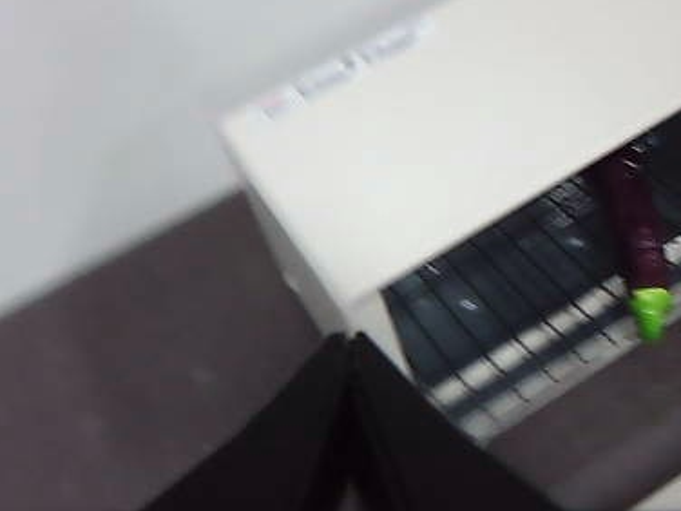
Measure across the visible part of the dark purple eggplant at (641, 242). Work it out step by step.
Actual size ≈ 2.8 cm
Endpoints: (617, 248), (661, 238)
Size in the image = √((661 - 617)² + (248 - 238)²) = 45 px
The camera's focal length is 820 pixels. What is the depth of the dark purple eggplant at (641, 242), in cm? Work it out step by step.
Distance from the camera = focal length × actual size / size in the image = 820 × 2.8 / 45 = 51.0 cm
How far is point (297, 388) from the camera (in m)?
0.11
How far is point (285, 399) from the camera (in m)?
0.11
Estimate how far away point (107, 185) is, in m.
0.78
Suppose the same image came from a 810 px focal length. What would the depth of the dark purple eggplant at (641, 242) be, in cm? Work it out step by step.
Distance from the camera = focal length × actual size / size in the image = 810 × 2.8 / 45 = 50.4 cm
